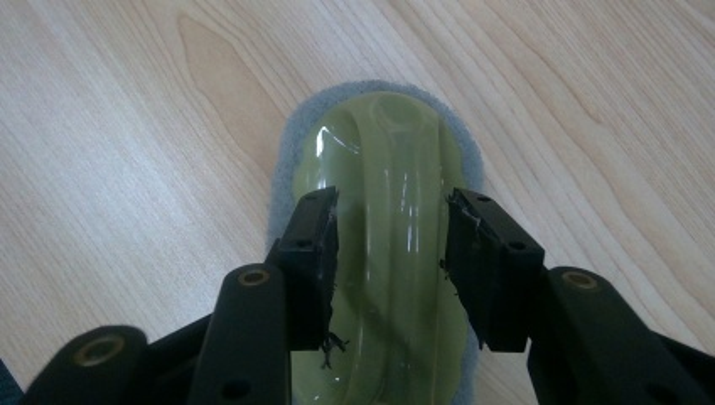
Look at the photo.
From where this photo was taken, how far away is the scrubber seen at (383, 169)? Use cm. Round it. 9 cm
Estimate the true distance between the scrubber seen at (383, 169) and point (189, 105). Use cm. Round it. 10 cm
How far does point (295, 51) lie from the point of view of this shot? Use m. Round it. 0.16 m
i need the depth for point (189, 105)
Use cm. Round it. 15 cm
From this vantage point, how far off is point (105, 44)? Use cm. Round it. 15 cm
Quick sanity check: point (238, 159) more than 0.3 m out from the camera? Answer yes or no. no
